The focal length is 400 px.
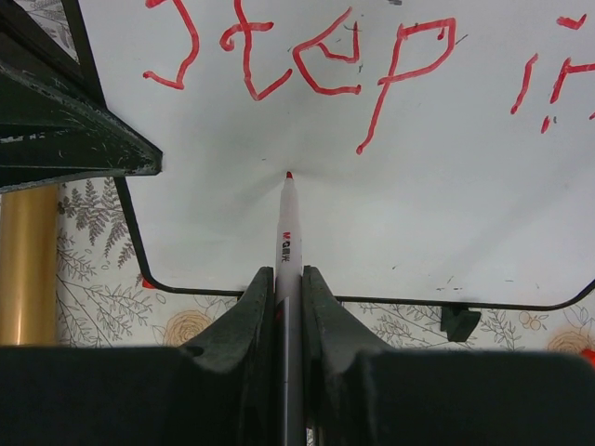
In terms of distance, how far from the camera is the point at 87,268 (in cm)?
28.7

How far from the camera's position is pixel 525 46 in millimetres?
150

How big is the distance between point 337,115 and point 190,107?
0.06 metres

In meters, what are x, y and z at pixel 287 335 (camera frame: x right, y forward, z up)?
(-0.003, 0.109, -0.031)

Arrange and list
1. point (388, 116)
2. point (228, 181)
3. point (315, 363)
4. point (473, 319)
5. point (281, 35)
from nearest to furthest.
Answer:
1. point (315, 363)
2. point (281, 35)
3. point (388, 116)
4. point (228, 181)
5. point (473, 319)

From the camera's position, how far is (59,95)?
0.496ft

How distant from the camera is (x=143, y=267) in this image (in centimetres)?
25.2

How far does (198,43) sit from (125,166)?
6.6 cm

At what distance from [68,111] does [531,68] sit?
0.18 meters

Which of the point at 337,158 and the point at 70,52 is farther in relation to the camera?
the point at 70,52

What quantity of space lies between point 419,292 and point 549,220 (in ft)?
0.29

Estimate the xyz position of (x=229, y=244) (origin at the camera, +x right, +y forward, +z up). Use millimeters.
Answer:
(-41, 239, -13)

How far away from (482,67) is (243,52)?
0.305 ft

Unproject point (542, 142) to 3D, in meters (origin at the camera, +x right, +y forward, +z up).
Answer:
(0.110, 0.181, 0.036)

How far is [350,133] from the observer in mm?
180

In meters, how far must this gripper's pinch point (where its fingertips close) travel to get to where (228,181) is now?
0.07

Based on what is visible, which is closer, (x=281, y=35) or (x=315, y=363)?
(x=315, y=363)

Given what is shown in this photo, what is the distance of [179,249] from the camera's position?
0.24 m

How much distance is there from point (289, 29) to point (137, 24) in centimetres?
5.7

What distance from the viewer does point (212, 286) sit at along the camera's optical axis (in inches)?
10.70

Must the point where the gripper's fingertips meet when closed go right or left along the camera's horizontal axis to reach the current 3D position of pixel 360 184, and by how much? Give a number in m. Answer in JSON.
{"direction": "right", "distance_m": 0.034}

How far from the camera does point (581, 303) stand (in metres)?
0.31

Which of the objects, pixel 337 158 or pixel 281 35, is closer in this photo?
pixel 281 35

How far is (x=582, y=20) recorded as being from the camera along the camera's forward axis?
0.14 m

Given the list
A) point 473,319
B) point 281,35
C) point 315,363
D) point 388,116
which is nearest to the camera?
point 315,363

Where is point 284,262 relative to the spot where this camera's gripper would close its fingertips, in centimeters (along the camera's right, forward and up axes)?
(-0.2, -0.1, 0.5)

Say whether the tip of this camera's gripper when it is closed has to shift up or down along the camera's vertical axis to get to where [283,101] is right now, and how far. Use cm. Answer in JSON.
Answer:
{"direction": "up", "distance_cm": 7.1}
